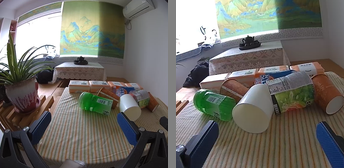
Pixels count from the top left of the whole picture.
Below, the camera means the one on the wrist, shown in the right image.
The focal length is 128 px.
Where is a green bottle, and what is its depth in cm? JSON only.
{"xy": [213, 102], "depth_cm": 27.8}
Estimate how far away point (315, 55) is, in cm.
173.8
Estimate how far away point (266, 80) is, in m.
0.366
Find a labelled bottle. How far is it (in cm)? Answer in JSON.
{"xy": [292, 94], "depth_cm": 26.1}
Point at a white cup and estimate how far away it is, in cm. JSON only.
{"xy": [253, 109], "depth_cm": 22.3}
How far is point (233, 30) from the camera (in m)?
1.665
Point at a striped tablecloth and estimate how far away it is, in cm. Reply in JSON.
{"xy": [287, 152], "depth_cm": 19.7}
